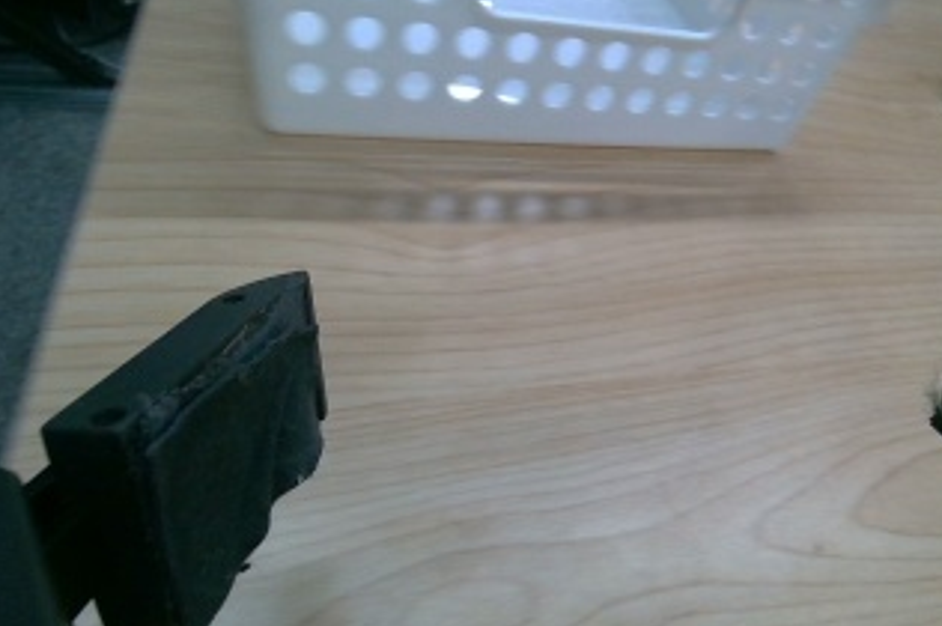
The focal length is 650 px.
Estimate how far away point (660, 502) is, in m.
0.146
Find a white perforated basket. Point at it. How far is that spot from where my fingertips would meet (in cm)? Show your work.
Where the fingertips would meet: at (624, 297), depth ≈ 11.2 cm
White perforated basket: at (433, 37), depth ≈ 18.2 cm
Forward = object depth - fingertip depth = 18.2 - 11.2 = 7.0 cm
Right of the fingertips ≈ -4.7 cm
Down from the fingertips ≈ -7.2 cm
Straight-line distance = √(forward² + right² + down²) = √(7.0² + (-4.7)² + (-7.2)²) = 11.1 cm
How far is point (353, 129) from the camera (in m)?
0.200
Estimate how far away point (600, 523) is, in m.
0.139
